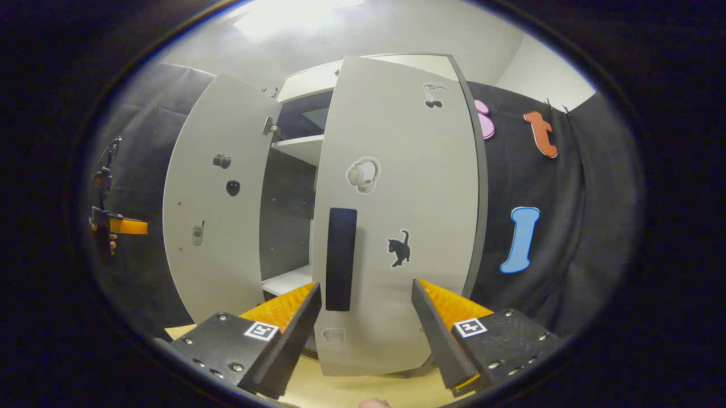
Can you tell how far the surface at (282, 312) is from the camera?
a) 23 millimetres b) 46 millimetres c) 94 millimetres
c
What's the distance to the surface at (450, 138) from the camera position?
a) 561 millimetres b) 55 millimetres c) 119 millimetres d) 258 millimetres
d
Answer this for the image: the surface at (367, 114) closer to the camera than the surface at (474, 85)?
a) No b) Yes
b
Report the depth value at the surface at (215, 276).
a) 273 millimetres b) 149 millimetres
a
